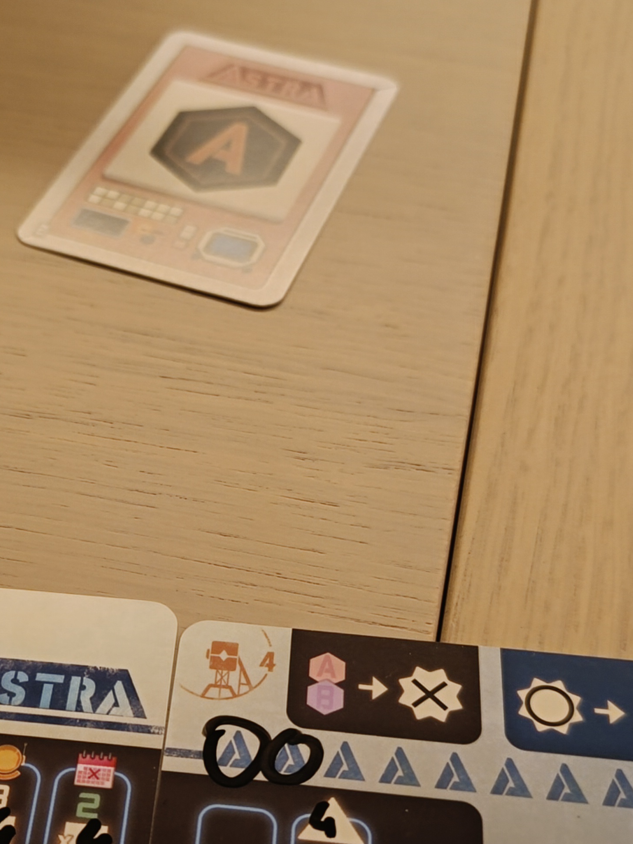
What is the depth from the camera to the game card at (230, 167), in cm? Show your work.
Opposite edges: (18, 236), (396, 86)
Actual size across the view ≈ 9.6 cm
Size in pixels = √((396 − 18)² + (236 − 86)²) = 407 px
Focal length ≈ 1240 px
Distance from the camera = focal length × actual size ÷ size in pixels = 1240 × 9.6 ÷ 407 = 29.2 cm
